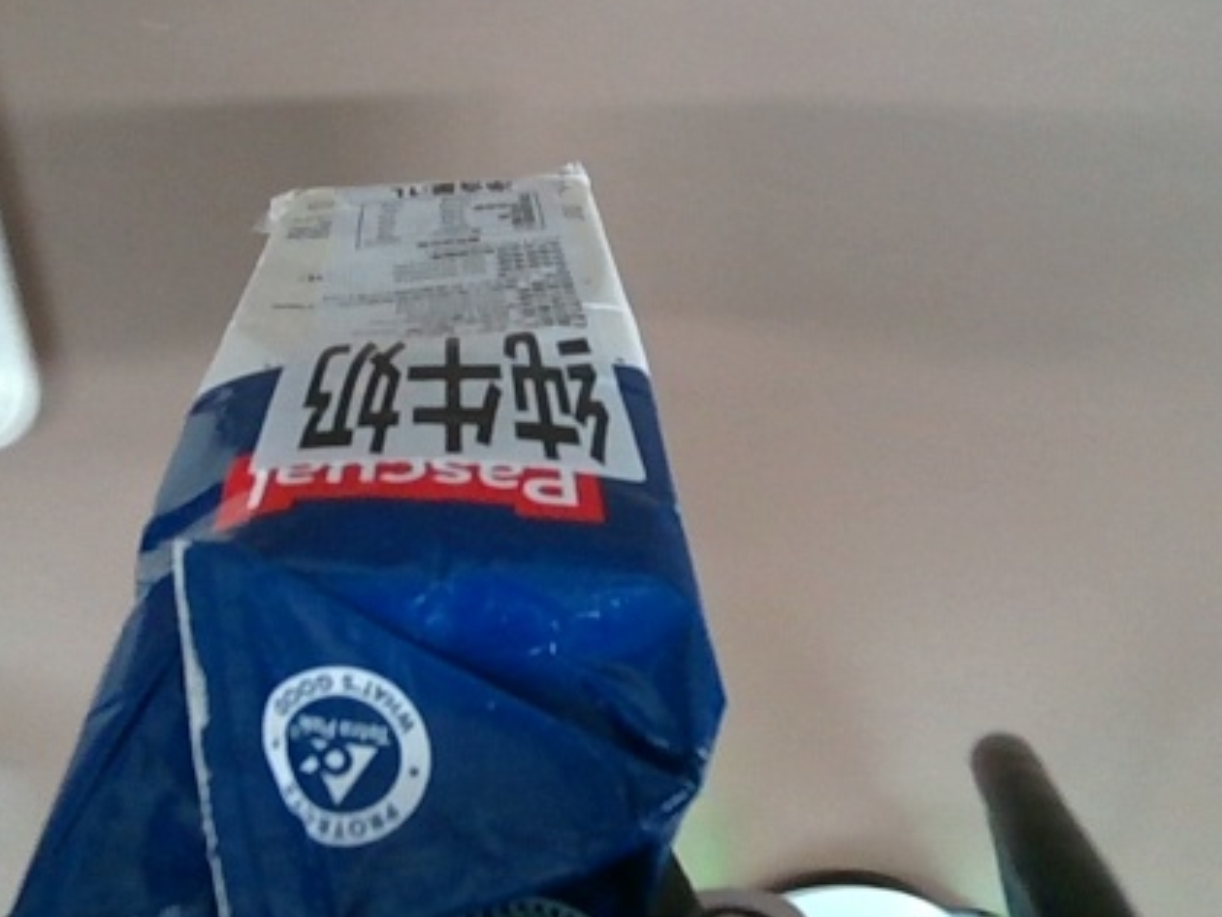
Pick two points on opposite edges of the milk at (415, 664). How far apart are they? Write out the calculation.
Actual span: about 5.8 cm
Edge pixels: (138, 566), (706, 767)
Apparent span = sqrt((706 - 138)^2 + (767 - 566)^2) = 603 px
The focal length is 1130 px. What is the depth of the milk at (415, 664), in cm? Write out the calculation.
Depth = focal length * actual span / apparent span = 1130 * 5.8 / 603 = 10.9 cm
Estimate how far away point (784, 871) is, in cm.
61.5
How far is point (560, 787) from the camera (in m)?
0.10
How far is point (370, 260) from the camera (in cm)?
19.0
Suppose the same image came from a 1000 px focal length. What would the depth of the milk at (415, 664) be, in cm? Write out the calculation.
Depth = focal length * actual span / apparent span = 1000 * 5.8 / 603 = 9.6 cm
